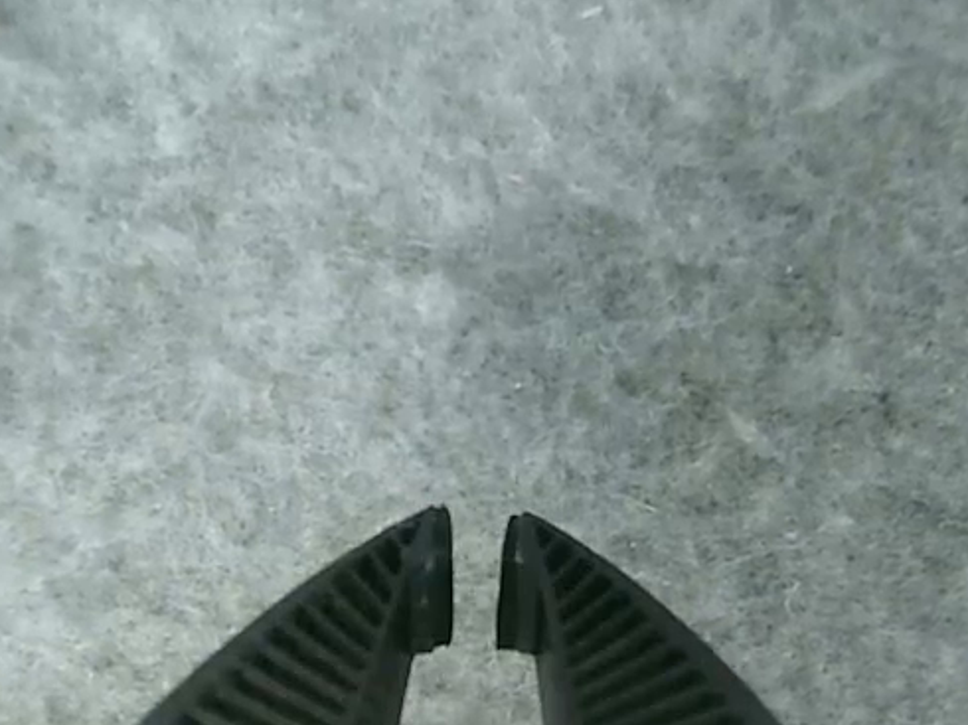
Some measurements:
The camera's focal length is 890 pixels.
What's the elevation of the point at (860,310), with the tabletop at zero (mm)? 0
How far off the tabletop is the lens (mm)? 145
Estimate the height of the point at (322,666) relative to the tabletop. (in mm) 57
